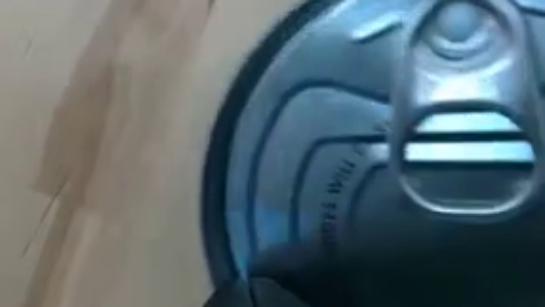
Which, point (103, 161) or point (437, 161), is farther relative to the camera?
point (103, 161)

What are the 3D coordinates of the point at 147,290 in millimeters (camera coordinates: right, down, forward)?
(-27, 29, 128)

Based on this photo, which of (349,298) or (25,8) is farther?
(25,8)

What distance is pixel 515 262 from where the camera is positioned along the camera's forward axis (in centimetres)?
9.9

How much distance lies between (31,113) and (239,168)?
49 mm

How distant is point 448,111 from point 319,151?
2.1 centimetres

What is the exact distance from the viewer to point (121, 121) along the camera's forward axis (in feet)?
0.425

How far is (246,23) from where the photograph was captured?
0.453 ft

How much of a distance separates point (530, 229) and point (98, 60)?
0.088 meters

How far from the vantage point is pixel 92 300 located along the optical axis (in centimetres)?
12.5

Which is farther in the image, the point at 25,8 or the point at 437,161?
the point at 25,8

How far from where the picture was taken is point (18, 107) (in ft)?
0.408

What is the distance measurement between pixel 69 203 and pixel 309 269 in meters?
0.054

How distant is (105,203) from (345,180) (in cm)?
5.3

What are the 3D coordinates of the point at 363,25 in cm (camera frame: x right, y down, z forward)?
(1.4, -2.1, 10.6)

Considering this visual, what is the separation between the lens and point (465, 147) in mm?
102

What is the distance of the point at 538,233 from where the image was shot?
99mm

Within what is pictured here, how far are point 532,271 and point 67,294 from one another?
0.284ft

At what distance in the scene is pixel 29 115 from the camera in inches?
4.91

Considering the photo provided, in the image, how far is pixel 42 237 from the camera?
123 millimetres

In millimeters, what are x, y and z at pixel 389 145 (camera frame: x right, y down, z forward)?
(18, -1, 103)
